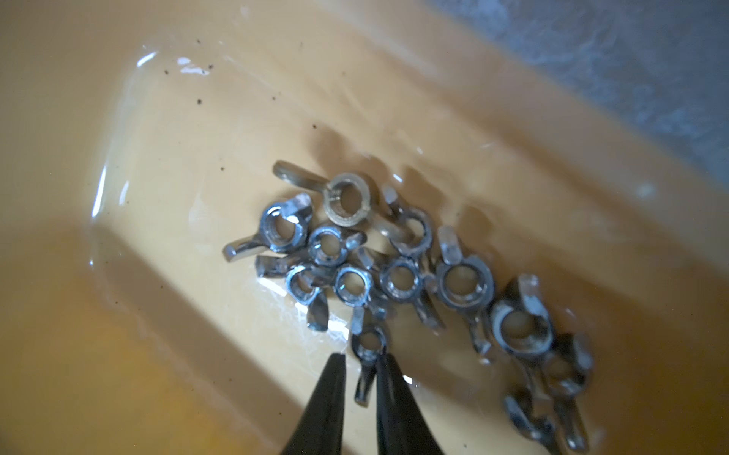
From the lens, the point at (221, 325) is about 12.4cm away.
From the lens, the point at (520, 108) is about 8.2cm away.
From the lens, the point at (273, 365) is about 11.9cm away.
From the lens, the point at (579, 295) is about 8.1cm away.
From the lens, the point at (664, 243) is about 7.7cm away.
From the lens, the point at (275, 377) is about 12.0cm away.
